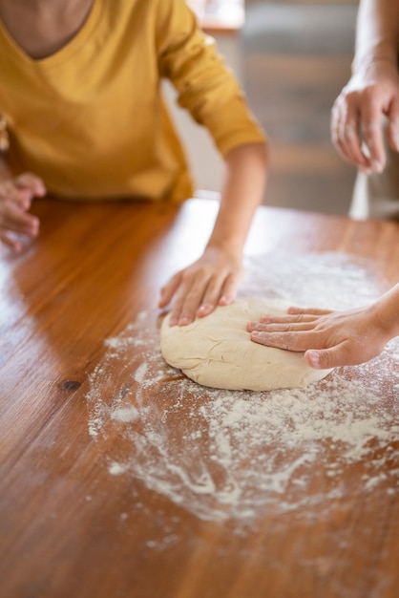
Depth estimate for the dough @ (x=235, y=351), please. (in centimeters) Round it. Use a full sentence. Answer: Relative to the camera, the dough @ (x=235, y=351) sits at a depth of 117cm.
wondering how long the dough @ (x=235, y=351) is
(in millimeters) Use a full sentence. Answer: Tip to tip, the dough @ (x=235, y=351) measures about 200mm.
